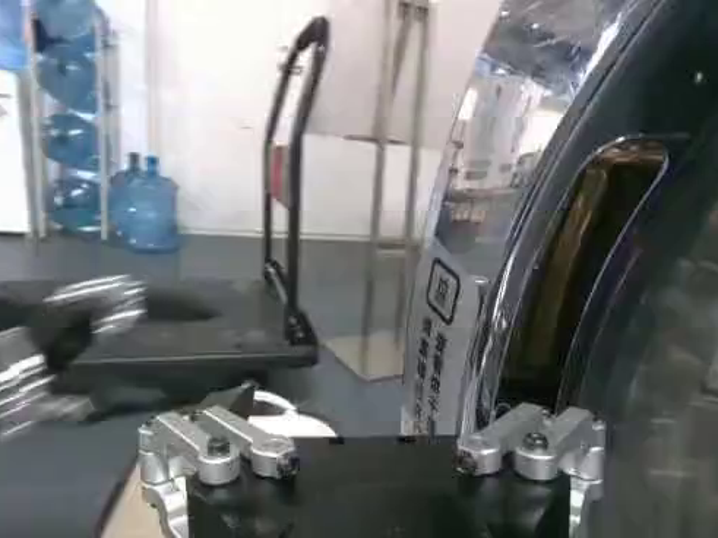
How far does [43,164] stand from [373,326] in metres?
2.13

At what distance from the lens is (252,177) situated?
120.37 inches

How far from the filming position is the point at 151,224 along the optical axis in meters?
2.52

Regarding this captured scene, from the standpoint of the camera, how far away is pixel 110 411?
40.34 inches

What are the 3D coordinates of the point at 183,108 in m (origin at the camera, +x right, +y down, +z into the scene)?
(-1.063, -0.965, 2.897)

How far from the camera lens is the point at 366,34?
1.29 metres

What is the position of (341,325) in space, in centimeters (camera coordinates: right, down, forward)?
(-6.5, 20.4, 174.8)

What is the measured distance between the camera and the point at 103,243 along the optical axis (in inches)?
103.68

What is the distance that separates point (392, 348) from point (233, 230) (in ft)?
6.13

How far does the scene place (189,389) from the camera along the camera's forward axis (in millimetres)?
1043

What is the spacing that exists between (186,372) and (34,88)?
2.38 metres

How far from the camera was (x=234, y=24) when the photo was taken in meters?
2.84

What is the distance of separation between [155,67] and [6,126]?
860 millimetres

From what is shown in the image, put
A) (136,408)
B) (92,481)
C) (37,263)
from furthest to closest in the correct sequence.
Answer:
(37,263) > (136,408) > (92,481)

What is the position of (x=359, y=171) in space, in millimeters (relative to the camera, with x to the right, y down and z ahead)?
(-4, -594, 2991)

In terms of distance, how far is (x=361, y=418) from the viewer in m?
1.16

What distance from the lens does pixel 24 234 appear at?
258.7 centimetres

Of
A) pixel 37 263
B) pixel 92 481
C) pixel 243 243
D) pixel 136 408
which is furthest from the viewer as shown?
pixel 243 243

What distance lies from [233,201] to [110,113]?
862 millimetres

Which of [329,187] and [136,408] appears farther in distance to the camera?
[329,187]

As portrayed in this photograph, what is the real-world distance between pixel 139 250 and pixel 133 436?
1.81 m

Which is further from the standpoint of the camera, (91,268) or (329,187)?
(329,187)
